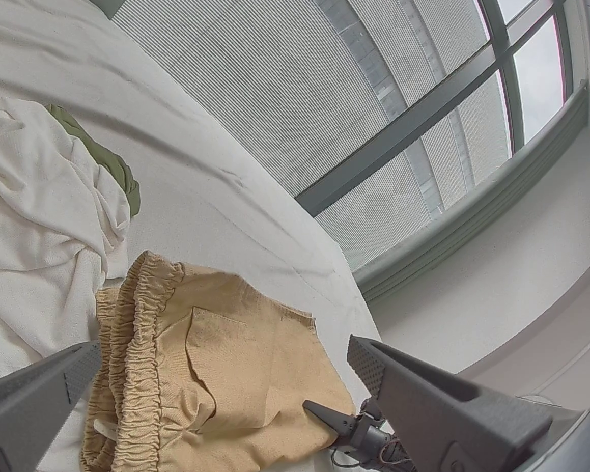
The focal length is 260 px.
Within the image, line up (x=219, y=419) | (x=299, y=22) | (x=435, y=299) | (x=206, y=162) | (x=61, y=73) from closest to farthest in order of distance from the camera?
(x=219, y=419) → (x=61, y=73) → (x=206, y=162) → (x=299, y=22) → (x=435, y=299)

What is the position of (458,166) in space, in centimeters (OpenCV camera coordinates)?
(109.5, -42.2, 163.7)

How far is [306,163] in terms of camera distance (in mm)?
1439

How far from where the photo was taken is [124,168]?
0.828 feet

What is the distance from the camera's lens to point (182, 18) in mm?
773

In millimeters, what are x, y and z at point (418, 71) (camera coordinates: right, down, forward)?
(720, -853, 1266)

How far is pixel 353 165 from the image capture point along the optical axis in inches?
57.80

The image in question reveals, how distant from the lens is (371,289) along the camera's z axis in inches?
79.03

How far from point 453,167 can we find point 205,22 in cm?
164.3

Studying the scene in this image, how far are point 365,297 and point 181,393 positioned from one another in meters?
2.022

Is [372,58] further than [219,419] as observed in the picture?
Yes

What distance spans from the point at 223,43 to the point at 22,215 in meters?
1.122

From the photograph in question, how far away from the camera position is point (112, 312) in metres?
0.153

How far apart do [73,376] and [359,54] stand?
1.450 metres

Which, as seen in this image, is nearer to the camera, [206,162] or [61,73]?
[61,73]

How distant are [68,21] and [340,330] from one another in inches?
42.02

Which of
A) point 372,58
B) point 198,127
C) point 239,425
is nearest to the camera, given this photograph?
point 239,425

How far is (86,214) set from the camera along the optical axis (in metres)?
0.161

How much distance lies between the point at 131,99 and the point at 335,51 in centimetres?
102.3

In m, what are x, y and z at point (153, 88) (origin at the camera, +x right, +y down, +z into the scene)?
(-0.361, -0.400, 0.568)

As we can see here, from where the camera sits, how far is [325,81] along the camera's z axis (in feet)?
3.807

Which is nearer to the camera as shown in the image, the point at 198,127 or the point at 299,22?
the point at 198,127

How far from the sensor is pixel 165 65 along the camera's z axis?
2.842 feet
